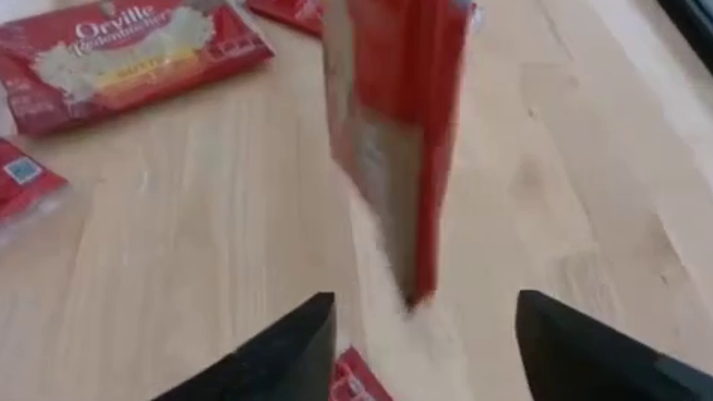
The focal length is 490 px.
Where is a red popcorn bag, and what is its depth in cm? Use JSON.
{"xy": [108, 54], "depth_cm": 29.7}
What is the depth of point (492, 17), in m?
0.386
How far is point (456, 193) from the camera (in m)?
0.283
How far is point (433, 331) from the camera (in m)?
0.235
